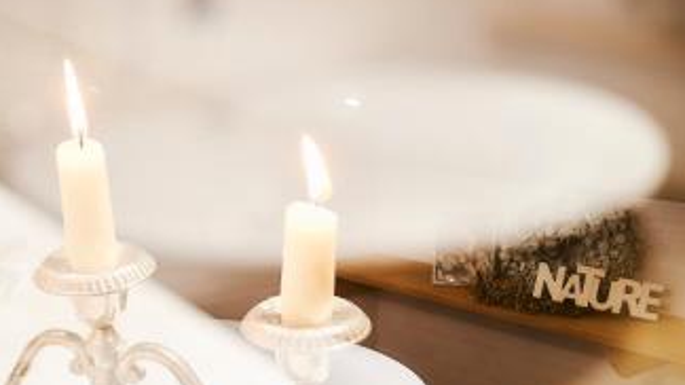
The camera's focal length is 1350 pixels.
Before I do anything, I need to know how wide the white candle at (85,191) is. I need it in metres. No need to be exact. ~0.02 meters
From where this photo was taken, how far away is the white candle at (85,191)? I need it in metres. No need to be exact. ~0.61 meters
